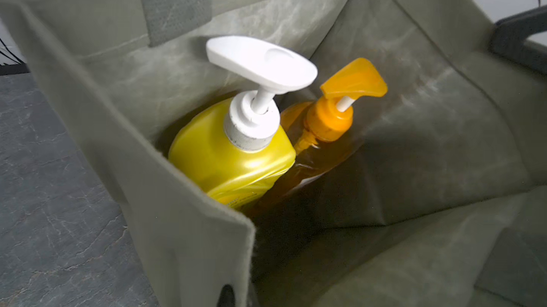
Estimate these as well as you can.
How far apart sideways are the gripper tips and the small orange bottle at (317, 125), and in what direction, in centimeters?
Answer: About 6.2 cm to the right.
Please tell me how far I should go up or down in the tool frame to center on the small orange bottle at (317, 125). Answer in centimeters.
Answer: 1.4 cm up.
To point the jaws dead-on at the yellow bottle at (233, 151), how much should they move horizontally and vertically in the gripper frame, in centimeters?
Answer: The move is 0.3 cm to the left and 0.9 cm up.
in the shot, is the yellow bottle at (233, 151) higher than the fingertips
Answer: Yes.
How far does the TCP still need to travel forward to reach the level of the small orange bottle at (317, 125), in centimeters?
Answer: Around 12.2 cm forward.
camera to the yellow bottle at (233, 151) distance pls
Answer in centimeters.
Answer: The camera is 17.1 cm from the yellow bottle at (233, 151).
